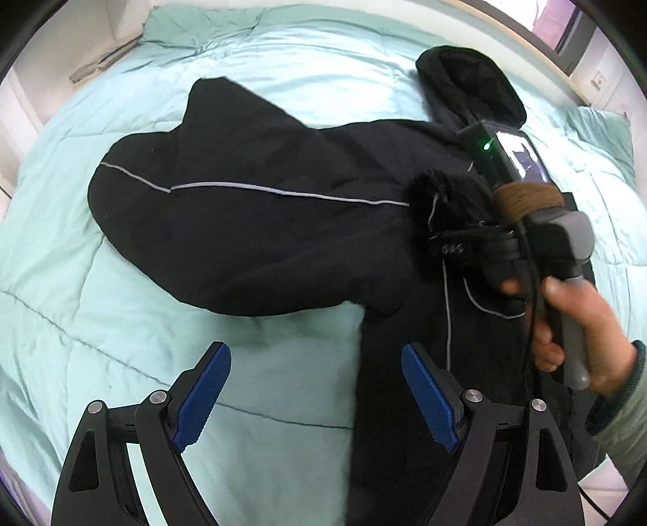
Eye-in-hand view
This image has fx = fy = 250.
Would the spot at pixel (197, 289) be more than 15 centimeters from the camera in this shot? Yes
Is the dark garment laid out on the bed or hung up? laid out on the bed
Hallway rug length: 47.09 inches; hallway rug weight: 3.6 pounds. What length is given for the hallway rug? The hallway rug's length is given as 47.09 inches.
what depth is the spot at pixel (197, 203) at 19.7 centimeters
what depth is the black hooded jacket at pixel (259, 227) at 21.6 centimeters
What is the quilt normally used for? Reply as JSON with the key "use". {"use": "keeping a person warm in bed"}
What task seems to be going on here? Someone seems to be using hand-held grippers to handle or fold a black garment on a bed.
